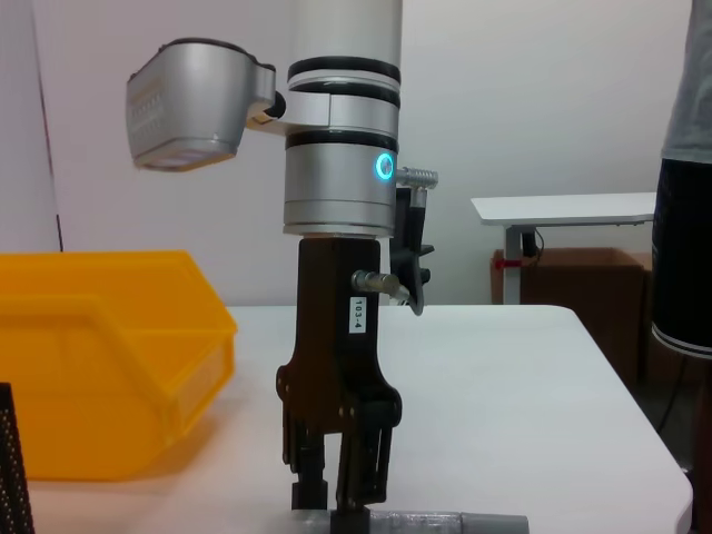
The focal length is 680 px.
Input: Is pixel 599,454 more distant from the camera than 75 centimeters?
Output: no
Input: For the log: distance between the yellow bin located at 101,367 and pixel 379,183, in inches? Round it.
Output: 8 inches
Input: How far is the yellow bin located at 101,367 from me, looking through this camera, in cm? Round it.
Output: 39 centimeters
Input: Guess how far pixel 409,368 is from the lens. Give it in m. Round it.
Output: 0.59 meters
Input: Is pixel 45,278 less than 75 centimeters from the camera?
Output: yes
